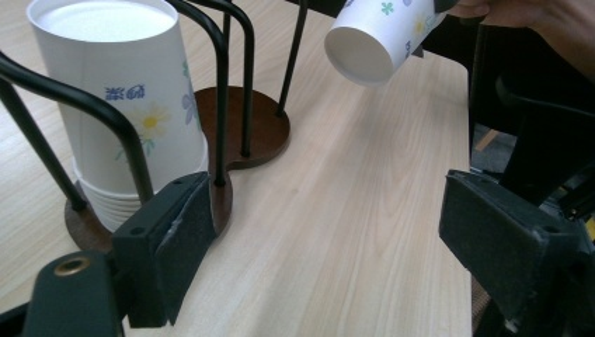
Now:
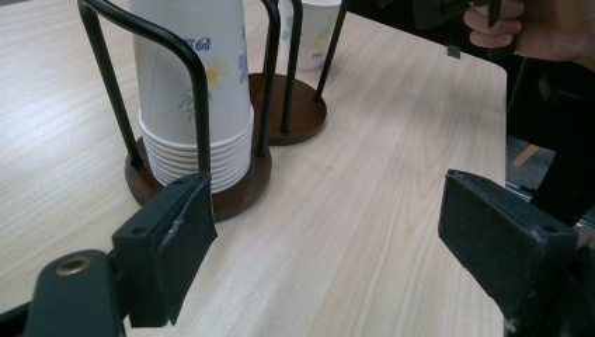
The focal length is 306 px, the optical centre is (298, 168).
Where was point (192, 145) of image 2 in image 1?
[134, 194]
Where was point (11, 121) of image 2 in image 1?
out of view
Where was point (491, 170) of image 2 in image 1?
hidden
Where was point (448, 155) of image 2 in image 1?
[414, 165]
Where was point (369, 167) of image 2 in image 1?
[336, 186]
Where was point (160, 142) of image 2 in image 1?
[99, 193]
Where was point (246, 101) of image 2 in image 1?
[196, 137]
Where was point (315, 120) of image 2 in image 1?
[277, 137]
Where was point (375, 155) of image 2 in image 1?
[341, 171]
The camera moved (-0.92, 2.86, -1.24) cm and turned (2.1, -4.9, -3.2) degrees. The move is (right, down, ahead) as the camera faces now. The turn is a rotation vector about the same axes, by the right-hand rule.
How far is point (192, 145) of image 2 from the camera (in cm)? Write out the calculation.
In image 1: (134, 194)
Lens distortion: small
With the camera's turn undone = (134, 194) rotated by (-2.1, 4.9, 3.2) degrees = (164, 196)
Disparity in y = 196 - 145 = 51 px
Pixels from centre = 196 - 168 = 28 px
Depth = (focal length · move down - pixels from centre · move ahead) / disparity = (306 · 2.86 - 28 · (-1.24)) / 51 = (875.16 - (-34.72)) / 51 = 909.88 / 51 = 17.8 cm
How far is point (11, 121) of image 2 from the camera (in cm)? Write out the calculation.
In image 1: out of view, so can't triangulate
Depth ≈ 24.3 cm
